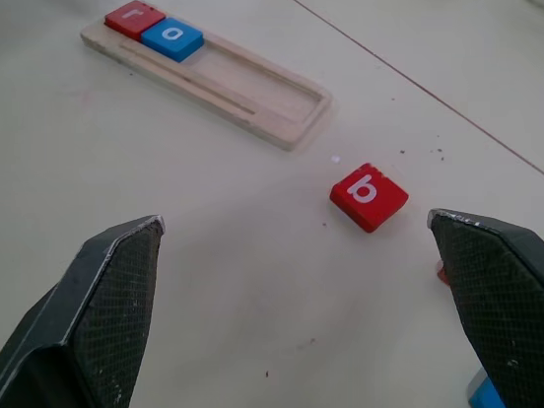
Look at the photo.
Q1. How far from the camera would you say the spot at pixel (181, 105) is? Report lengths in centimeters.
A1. 24.0

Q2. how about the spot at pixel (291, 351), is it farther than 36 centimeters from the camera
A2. no

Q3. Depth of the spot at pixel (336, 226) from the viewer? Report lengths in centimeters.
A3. 20.4

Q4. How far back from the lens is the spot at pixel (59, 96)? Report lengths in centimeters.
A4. 23.4

